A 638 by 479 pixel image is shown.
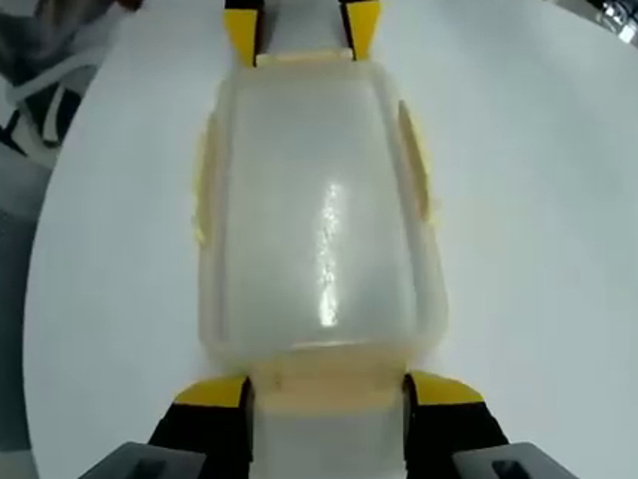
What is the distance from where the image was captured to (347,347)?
0.443ft

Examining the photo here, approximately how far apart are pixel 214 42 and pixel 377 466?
299mm

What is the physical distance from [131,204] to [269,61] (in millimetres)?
127

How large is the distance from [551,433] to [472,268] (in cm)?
11.3

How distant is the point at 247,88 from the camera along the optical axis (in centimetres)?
18.6

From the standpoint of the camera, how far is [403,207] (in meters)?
0.16

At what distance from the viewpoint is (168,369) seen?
0.13m

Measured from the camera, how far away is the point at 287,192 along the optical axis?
0.16 m

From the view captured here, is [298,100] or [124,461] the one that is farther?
[298,100]

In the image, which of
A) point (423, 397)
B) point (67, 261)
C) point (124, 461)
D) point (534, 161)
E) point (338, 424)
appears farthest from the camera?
point (534, 161)

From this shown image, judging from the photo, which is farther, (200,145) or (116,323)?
(200,145)

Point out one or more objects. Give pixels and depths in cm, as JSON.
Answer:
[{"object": "container", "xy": [320, 226], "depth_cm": 15.5}, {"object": "latch there", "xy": [299, 55], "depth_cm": 18.5}]

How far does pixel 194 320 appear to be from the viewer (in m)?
0.14

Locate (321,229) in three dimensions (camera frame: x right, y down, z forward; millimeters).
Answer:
(1, -5, 154)

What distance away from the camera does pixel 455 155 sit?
16.9cm

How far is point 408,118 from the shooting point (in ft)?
0.56

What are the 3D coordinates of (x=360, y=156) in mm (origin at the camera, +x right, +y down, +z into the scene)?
(23, -45, 167)

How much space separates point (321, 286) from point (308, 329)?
0.02 m
